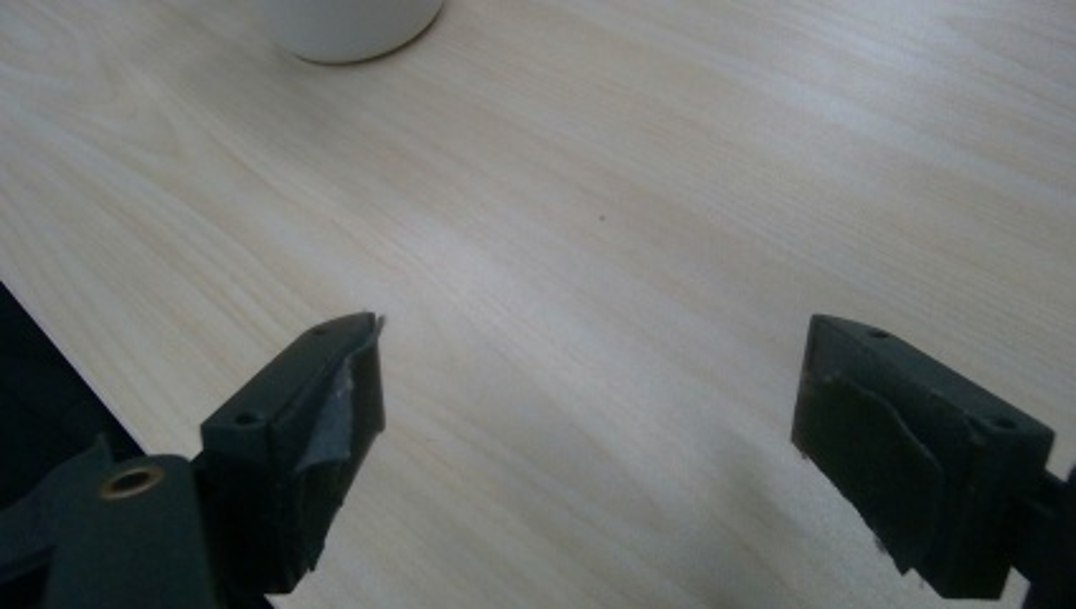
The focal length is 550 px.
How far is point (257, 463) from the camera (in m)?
0.063
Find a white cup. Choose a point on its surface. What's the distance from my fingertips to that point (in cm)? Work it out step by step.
Where the fingertips would meet: pixel (580, 336), depth: about 11.2 cm
White cup: pixel (331, 31), depth: about 19.4 cm
Ahead = object depth - fingertip depth = 19.4 - 11.2 = 8.2 cm
Right of the fingertips: about -8.2 cm
Down from the fingertips: about -10.3 cm
Straight-line distance = sqrt(ahead^2 + right^2 + down^2) = sqrt(8.2^2 + (-8.2)^2 + (-10.3)^2) = 15.5 cm
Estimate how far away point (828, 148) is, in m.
0.165
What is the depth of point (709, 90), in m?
0.181
